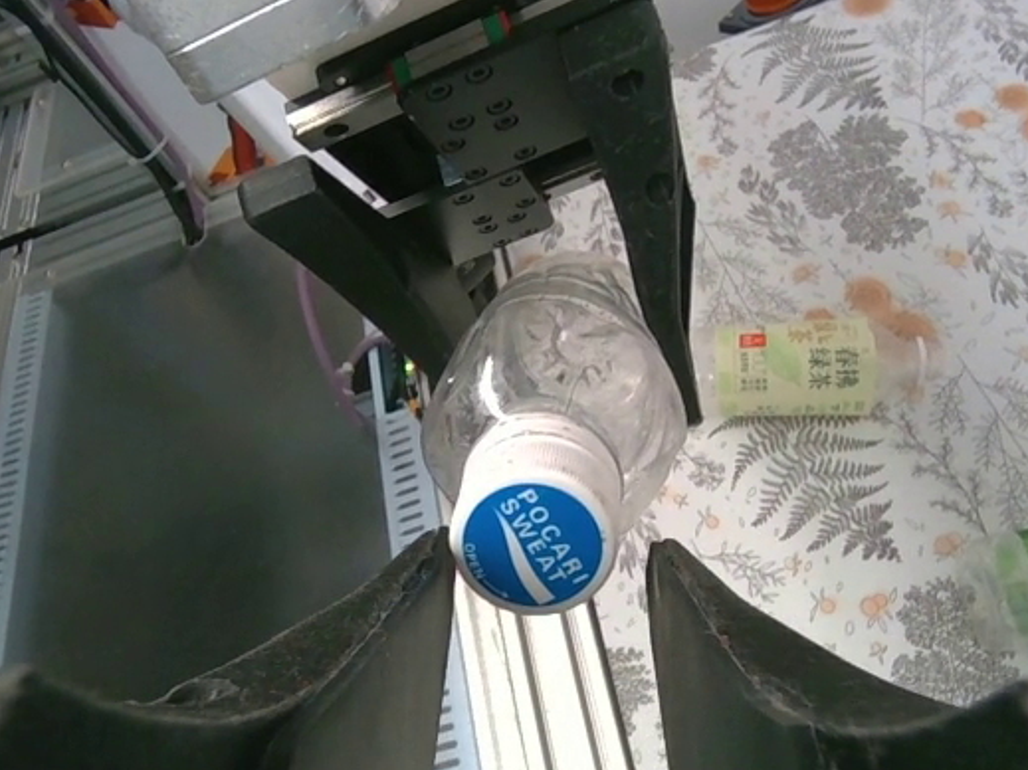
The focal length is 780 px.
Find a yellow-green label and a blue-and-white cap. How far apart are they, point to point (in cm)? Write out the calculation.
Yellow-green label: pixel (807, 367), depth ≈ 48.8 cm
Blue-and-white cap: pixel (539, 499), depth ≈ 13.1 cm
Gap across the image ≈ 17.0 cm
Depth gap = 48.8 − 13.1 = 35.7 cm
Total distance = √(gap across the image² + depth gap²) = √(17.0² + 35.7²) = 39.5 cm
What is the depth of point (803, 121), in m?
0.654
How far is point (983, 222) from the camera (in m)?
0.566
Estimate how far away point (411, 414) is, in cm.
61.8
